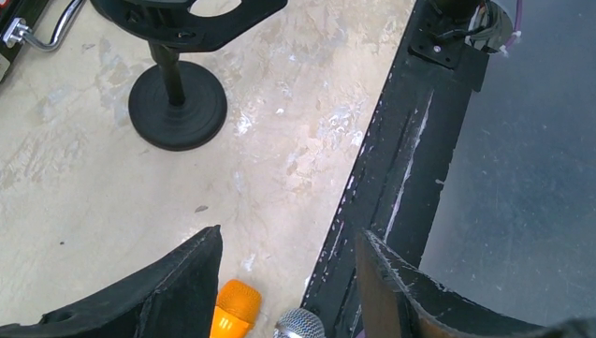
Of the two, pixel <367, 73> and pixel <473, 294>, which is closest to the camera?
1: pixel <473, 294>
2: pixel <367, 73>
1
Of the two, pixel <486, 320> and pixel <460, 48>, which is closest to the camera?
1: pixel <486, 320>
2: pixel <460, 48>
1
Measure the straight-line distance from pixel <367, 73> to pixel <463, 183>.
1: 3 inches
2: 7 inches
2
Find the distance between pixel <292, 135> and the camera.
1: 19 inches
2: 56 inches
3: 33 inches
1
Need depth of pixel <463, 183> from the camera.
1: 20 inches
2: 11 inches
1
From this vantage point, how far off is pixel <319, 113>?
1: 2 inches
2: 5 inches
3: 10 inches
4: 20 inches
4
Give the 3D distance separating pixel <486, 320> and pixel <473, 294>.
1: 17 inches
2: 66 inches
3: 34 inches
1
